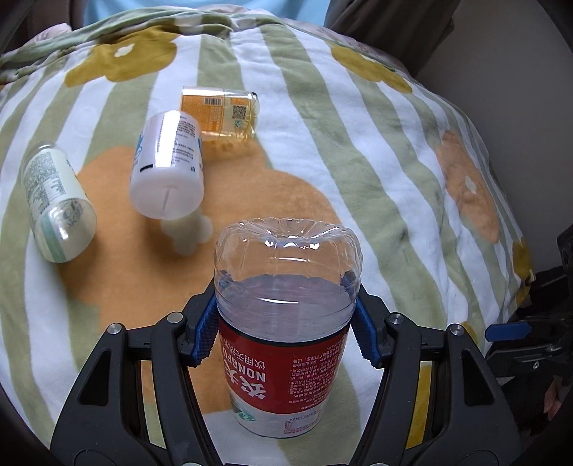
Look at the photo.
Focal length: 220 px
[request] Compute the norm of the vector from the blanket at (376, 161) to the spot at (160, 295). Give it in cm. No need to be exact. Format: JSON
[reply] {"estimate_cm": 30}
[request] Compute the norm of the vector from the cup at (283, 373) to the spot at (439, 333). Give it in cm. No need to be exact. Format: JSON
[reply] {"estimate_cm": 6}
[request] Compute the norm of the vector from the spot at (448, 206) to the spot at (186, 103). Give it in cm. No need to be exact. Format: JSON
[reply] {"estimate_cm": 41}
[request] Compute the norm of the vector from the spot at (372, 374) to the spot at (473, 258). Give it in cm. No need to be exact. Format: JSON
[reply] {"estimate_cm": 29}
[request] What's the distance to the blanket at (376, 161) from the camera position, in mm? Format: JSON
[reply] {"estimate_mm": 283}
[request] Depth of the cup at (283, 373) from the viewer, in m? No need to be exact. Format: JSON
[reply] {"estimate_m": 0.07}
